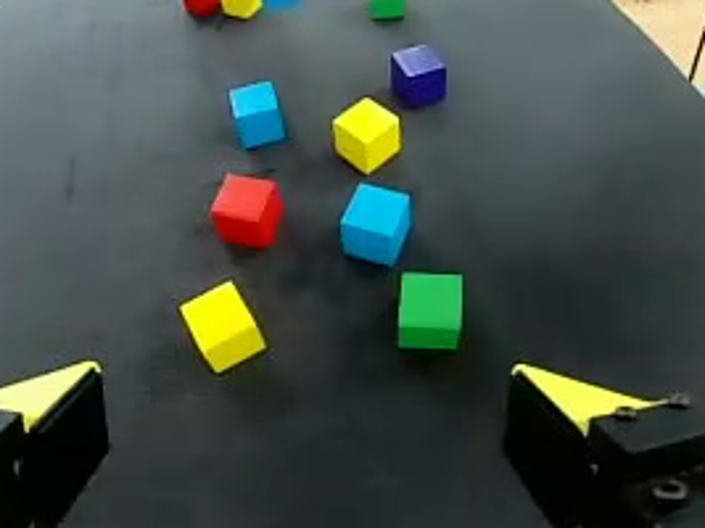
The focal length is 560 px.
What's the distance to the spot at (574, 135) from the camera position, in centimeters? 36.1 centimeters
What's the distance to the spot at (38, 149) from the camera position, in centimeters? 39.2 centimeters
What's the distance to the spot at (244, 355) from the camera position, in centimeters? 28.7 centimeters
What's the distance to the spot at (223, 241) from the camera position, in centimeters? 33.3 centimeters
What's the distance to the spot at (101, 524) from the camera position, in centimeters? 24.0 centimeters
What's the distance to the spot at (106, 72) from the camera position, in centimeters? 44.0 centimeters
